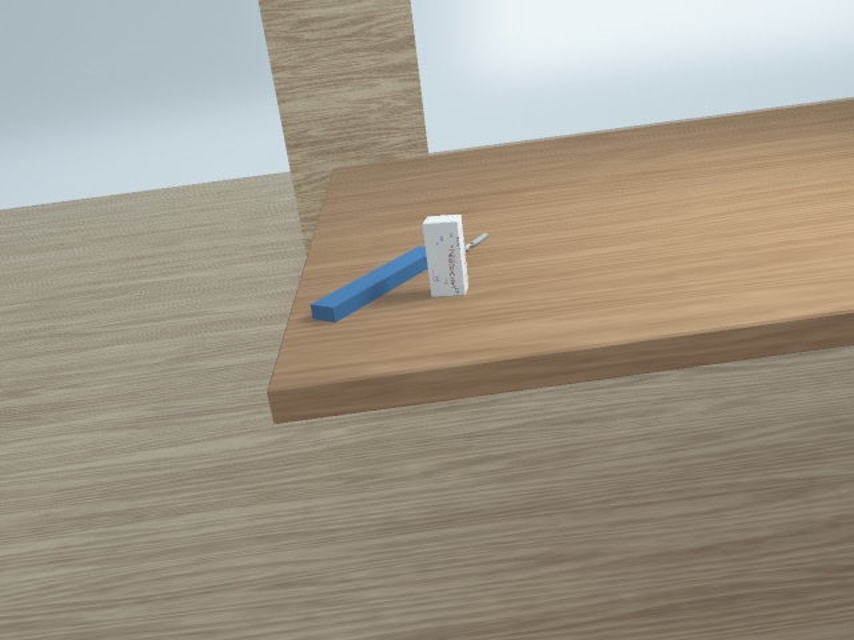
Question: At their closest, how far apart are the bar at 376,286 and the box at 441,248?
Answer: 4.1 cm

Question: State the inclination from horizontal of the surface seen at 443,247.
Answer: 90°

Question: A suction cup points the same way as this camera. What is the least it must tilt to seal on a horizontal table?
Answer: 68°

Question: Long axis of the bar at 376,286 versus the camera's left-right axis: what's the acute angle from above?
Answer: 56°

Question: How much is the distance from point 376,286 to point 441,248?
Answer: 7.5 cm

